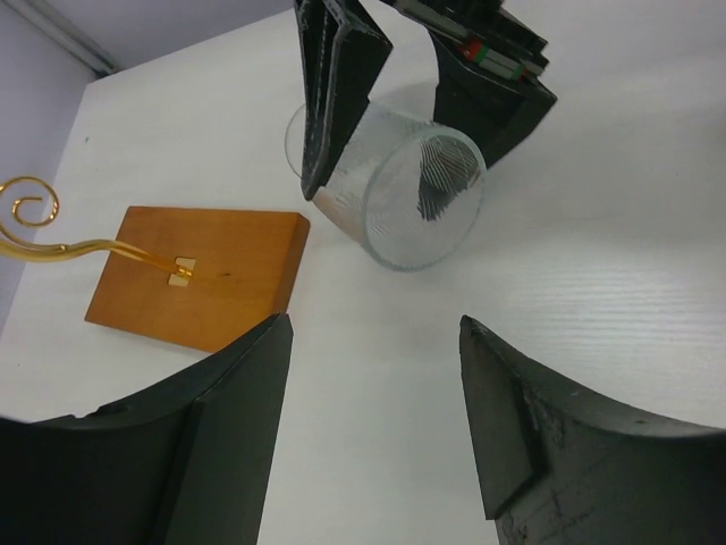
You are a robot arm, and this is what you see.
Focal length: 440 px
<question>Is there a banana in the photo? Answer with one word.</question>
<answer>No</answer>
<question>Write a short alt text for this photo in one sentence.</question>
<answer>A black gripper holds a clear glass on its side above a white surface, near a wooden block with a curled gold metal piece.</answer>
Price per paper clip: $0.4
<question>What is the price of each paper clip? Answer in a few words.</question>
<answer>$0.4 per paper clip</answer>
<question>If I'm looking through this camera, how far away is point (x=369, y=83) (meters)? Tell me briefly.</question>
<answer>Point (x=369, y=83) sits about 0.17 m away.</answer>
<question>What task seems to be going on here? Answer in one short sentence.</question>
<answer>A robot seems to be handling a clear glass with one of its grippers.</answer>
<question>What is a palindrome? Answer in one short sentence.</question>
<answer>A palindrome is a word or phrase that reads the same forwards and backwards.</answer>
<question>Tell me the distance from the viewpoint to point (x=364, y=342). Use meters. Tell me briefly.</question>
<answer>I'd say 0.31 m.</answer>
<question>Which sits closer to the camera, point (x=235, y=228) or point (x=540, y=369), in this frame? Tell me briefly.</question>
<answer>Pretty sure it's point (x=540, y=369).</answer>
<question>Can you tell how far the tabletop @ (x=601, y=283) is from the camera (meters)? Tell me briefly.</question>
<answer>Around 0.26 m.</answer>
